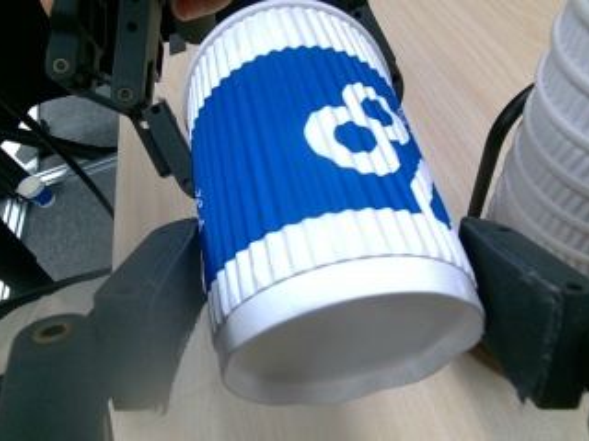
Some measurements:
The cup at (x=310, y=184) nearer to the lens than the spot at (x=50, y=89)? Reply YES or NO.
YES
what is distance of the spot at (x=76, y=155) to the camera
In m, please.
Somewhere near 1.332 metres.
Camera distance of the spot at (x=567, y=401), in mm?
The spot at (x=567, y=401) sits about 73 millimetres away.
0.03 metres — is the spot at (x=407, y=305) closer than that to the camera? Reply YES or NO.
NO
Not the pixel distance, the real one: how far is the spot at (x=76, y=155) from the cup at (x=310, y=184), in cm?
Best guess: 147.1 centimetres.
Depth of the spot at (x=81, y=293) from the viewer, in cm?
38.9 centimetres or so.
